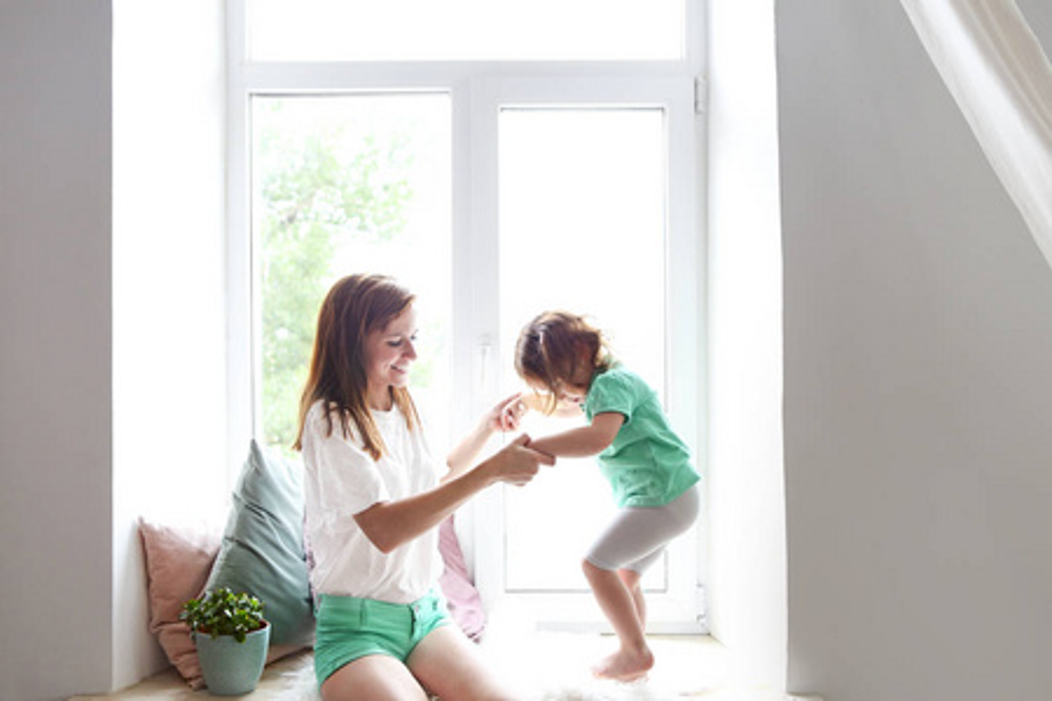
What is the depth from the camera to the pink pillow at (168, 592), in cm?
228.9
